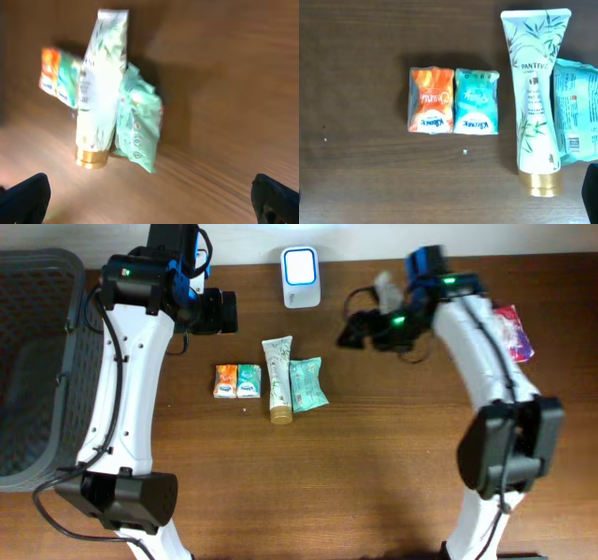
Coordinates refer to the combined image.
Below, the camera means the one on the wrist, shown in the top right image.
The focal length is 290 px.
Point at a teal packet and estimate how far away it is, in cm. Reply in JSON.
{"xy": [587, 112], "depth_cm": 33.0}
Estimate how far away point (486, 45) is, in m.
0.356
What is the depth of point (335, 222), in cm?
36.1
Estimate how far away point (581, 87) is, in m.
0.325
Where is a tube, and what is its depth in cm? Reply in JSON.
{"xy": [537, 100], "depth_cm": 31.0}
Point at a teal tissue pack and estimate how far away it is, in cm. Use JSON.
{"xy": [477, 100], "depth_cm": 32.5}
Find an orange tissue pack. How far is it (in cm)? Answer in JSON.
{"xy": [432, 100], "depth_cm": 32.7}
